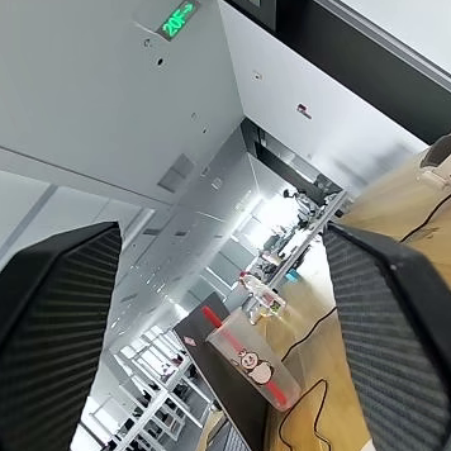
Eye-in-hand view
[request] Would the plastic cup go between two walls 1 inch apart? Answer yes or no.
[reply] no
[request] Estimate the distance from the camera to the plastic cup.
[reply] 25.6 inches
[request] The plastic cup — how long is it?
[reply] 6.8 inches
